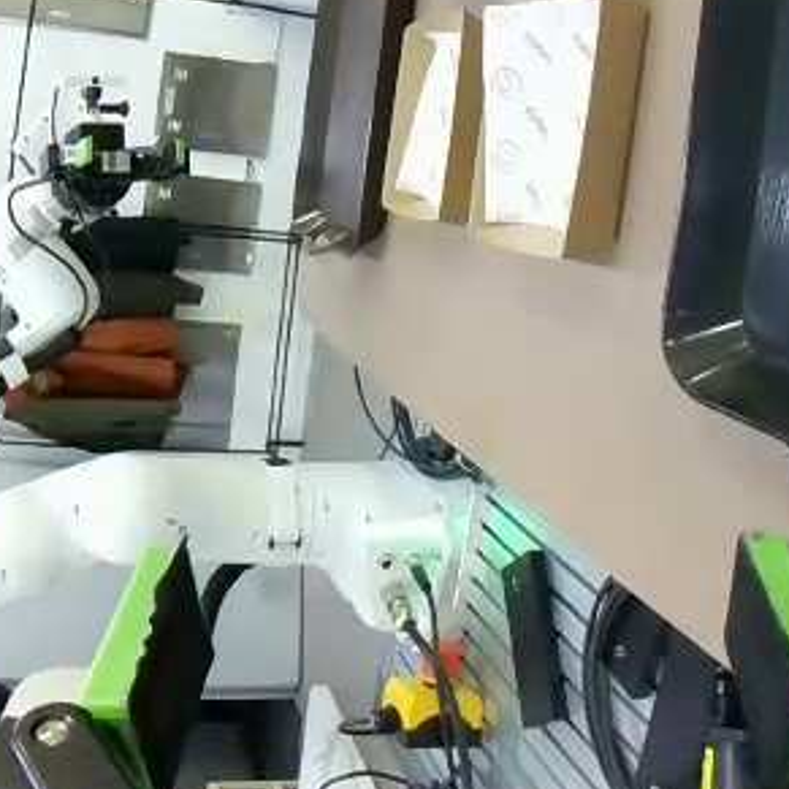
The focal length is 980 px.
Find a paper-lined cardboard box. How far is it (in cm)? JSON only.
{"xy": [435, 109], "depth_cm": 71.1}
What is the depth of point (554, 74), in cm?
52.9
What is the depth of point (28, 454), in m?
4.015
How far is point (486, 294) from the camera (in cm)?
64.1
